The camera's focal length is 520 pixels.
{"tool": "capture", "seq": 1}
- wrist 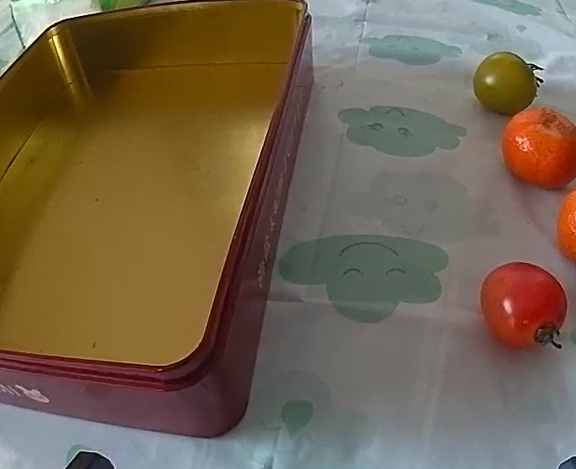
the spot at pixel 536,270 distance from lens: 17 cm
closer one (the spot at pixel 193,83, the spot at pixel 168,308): The spot at pixel 168,308
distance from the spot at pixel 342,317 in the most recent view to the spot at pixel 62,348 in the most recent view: 12 cm
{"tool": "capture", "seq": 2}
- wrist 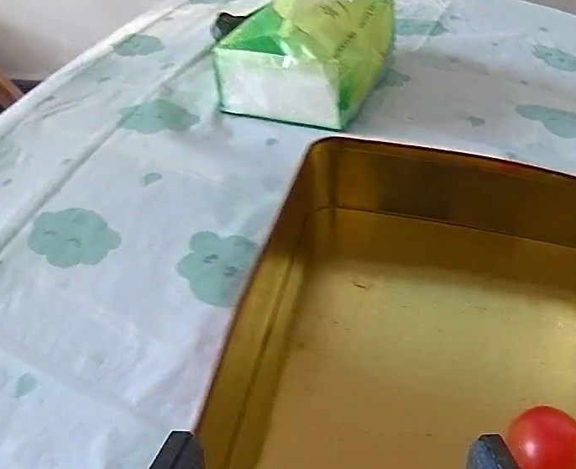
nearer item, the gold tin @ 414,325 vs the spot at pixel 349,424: The spot at pixel 349,424
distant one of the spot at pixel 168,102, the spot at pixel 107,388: The spot at pixel 168,102
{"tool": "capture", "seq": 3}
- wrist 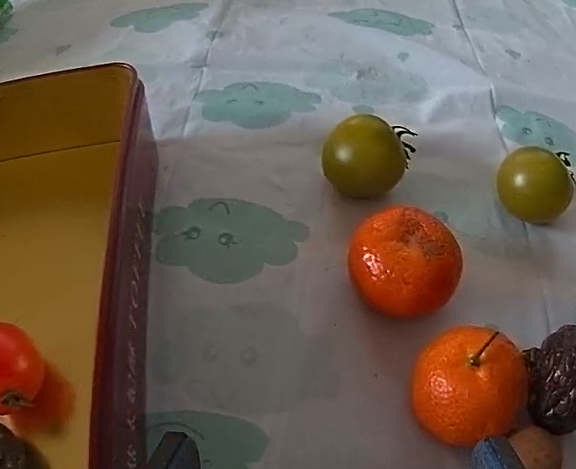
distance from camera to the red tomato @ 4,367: 15 cm
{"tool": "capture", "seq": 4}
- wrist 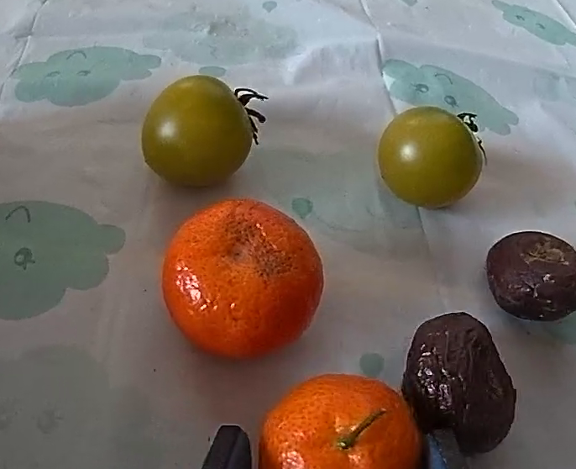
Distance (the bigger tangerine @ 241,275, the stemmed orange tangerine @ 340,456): 5 cm
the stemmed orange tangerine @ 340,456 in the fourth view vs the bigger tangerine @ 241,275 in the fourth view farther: The bigger tangerine
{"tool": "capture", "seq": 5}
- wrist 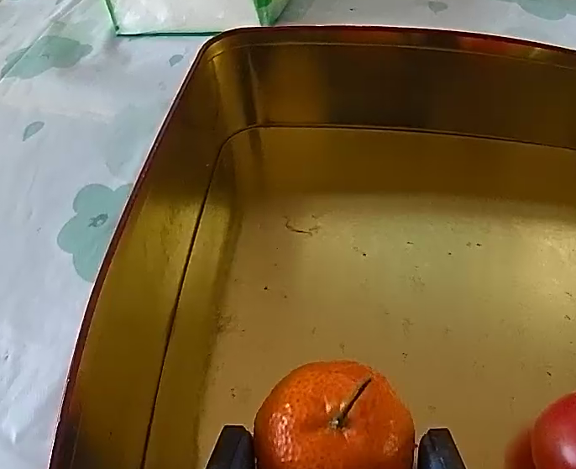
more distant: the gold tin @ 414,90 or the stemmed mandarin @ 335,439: The gold tin
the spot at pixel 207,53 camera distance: 17 cm
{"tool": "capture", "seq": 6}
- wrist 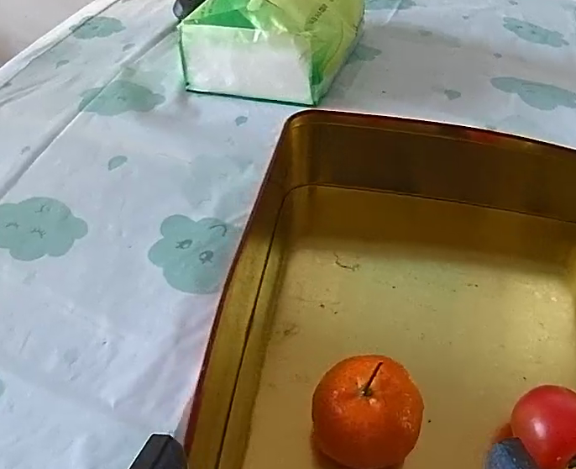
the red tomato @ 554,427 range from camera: 15 cm
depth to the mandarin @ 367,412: 15 cm
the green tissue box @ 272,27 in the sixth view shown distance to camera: 30 cm
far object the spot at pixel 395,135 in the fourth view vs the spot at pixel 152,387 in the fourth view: The spot at pixel 395,135 in the fourth view
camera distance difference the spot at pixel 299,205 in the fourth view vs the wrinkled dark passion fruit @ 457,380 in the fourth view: 6 cm
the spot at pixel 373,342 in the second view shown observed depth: 23 cm
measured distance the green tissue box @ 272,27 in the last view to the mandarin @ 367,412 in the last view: 23 cm
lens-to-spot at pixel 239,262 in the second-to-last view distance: 17 cm
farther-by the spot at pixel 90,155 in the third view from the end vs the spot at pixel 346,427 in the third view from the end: 8 cm
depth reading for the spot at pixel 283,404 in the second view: 21 cm
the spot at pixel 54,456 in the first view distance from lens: 17 cm
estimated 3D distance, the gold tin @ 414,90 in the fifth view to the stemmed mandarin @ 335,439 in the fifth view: 13 cm
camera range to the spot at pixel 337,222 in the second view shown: 28 cm
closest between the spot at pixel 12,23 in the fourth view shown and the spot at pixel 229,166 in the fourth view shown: The spot at pixel 229,166 in the fourth view shown
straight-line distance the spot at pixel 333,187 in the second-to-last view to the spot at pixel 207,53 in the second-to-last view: 7 cm
